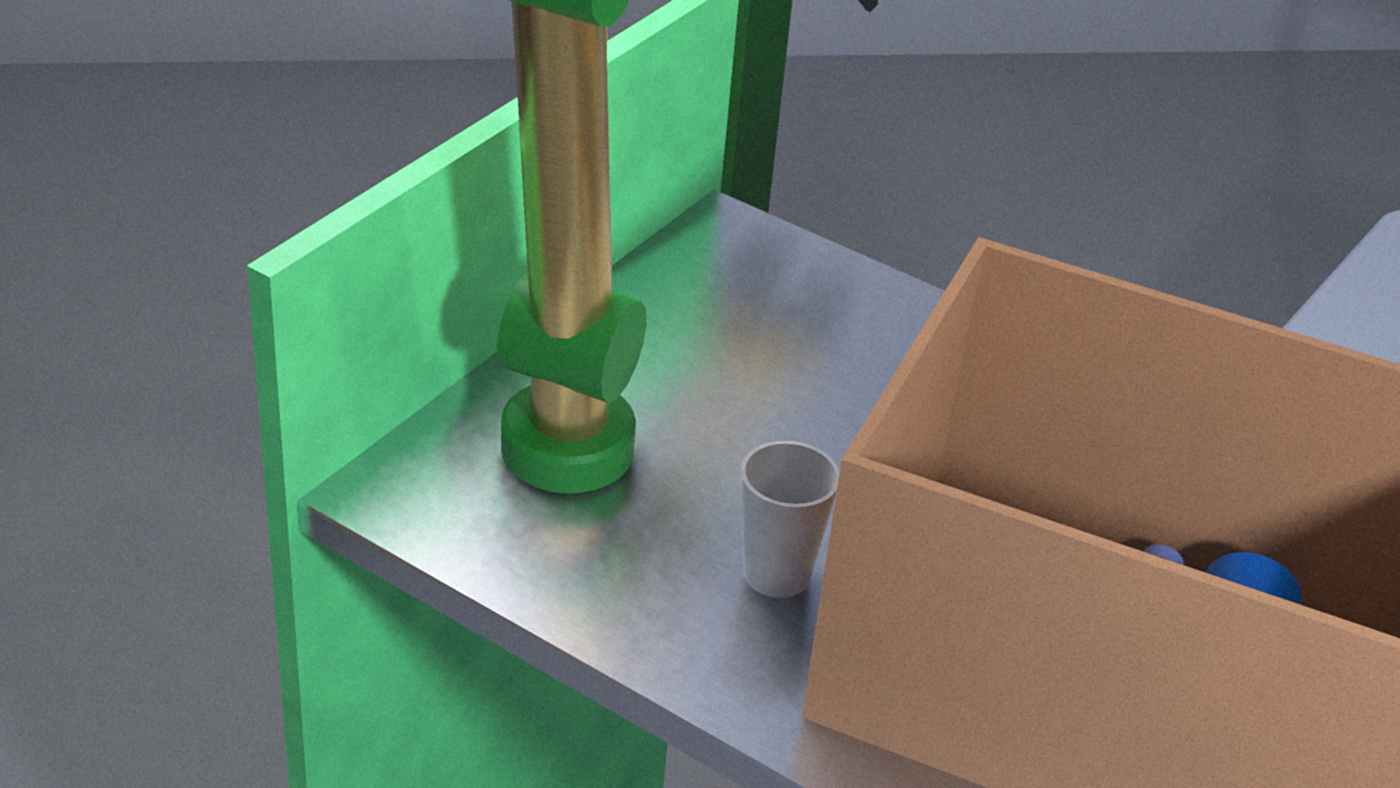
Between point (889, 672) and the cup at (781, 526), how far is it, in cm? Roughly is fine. ~14 centimeters
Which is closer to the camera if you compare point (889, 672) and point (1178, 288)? Point (889, 672)
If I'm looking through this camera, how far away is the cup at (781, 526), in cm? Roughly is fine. ~135 centimeters
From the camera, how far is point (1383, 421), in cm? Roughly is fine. ~131 centimeters
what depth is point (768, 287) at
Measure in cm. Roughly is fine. ~168 centimeters
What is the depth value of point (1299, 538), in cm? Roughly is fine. ~139 centimeters
